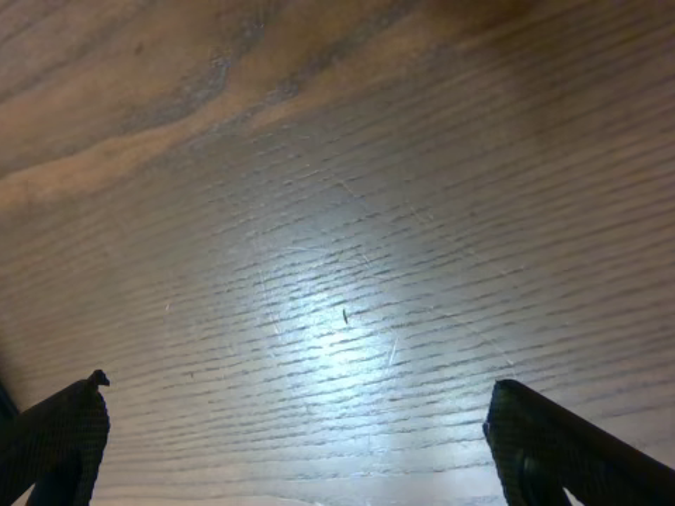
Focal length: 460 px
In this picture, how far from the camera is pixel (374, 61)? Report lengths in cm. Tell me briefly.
Along the camera's viewing axis, pixel (374, 61) is 15.1 cm out.

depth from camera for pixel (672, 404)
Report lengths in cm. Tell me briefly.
In this image, the depth of pixel (672, 404) is roughly 17.9 cm.

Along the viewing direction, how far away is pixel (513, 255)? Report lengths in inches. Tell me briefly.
The camera sees pixel (513, 255) at a depth of 6.6 in.

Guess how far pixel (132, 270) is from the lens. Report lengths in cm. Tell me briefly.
Pixel (132, 270) appears at a camera distance of 19.3 cm.

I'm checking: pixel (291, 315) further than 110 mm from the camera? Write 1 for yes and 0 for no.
1

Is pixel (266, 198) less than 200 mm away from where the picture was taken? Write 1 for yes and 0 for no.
1

